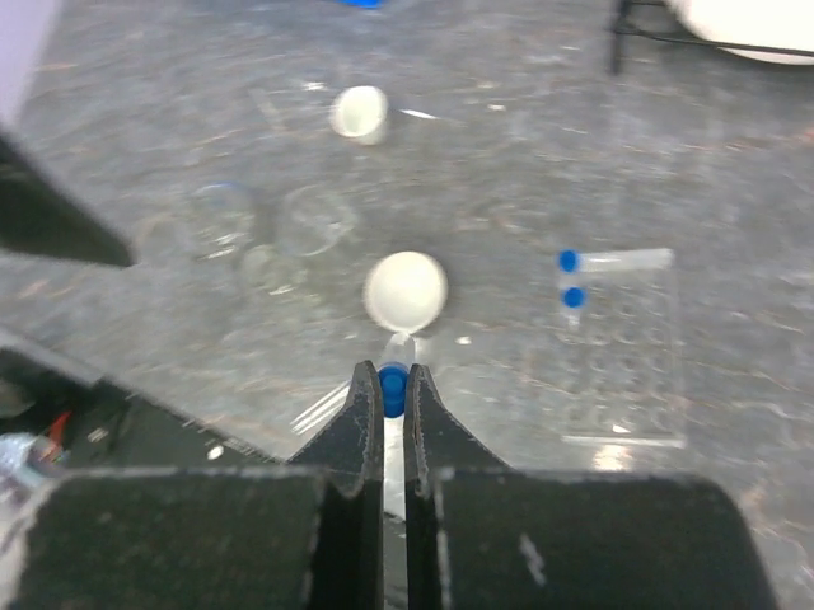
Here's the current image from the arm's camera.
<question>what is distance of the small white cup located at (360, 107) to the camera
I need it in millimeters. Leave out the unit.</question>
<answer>435</answer>
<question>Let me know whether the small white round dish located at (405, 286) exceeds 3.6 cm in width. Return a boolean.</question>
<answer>True</answer>
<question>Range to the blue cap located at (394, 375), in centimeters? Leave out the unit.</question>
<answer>13</answer>
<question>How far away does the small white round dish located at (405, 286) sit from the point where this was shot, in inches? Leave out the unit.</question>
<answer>16</answer>
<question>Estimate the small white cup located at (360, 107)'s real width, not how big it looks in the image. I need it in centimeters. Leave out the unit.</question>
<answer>5</answer>
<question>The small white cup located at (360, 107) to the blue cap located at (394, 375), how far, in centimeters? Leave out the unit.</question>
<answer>36</answer>
